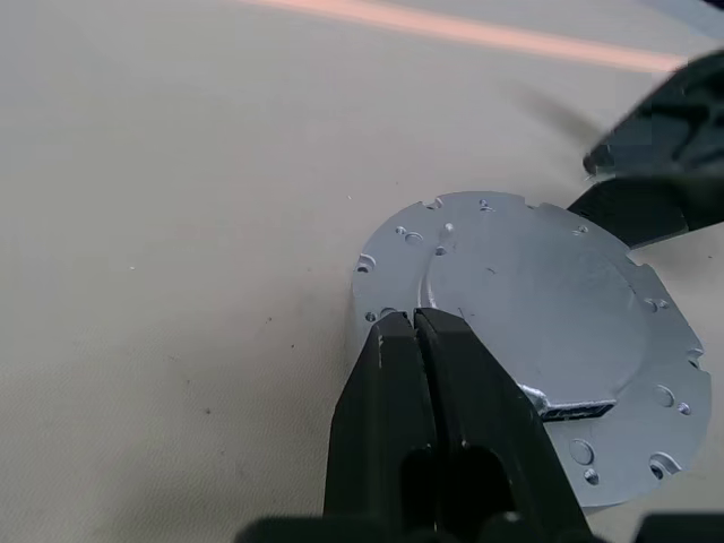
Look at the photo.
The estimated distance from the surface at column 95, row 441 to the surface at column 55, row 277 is 52 mm.
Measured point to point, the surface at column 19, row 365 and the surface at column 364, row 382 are 97 mm apart.
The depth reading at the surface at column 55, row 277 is 128 mm.
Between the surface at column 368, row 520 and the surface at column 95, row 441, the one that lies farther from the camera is the surface at column 95, row 441.
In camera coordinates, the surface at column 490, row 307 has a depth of 116 mm.
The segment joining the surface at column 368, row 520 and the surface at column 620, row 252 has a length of 121 mm.
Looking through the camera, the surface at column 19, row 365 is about 112 mm away.
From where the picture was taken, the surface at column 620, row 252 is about 137 mm away.
